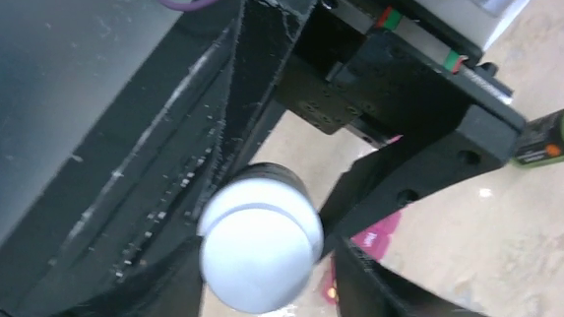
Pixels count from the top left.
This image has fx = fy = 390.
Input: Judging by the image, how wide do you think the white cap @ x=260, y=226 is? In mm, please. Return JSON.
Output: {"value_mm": 45}
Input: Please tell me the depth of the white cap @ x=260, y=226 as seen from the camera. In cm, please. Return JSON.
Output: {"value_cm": 12.9}
